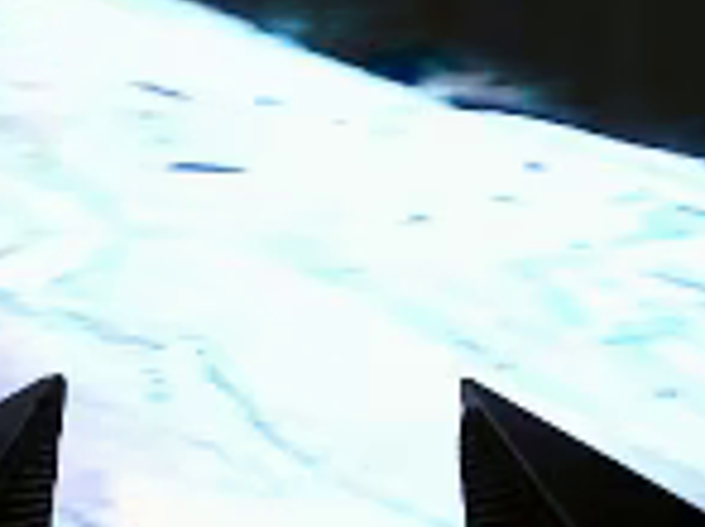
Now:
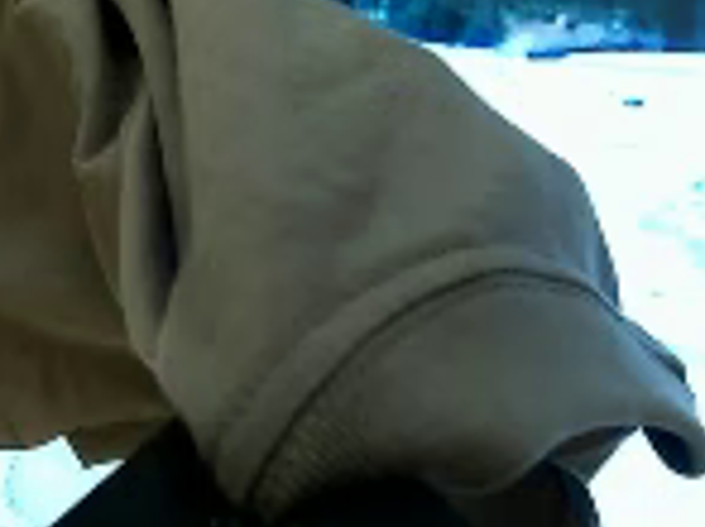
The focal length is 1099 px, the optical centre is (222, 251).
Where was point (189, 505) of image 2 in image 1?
on the gripper
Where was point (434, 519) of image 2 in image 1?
on the gripper
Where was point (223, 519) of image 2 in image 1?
on the gripper
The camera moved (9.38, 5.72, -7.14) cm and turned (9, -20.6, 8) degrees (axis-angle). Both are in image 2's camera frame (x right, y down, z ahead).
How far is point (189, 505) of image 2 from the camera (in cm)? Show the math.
Match in image 1: it moves with the camera, so can't triangulate
Depth by eye ≈ 11.7 cm
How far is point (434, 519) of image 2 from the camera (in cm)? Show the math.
Match in image 1: it moves with the camera, so can't triangulate
Depth by eye ≈ 11.6 cm
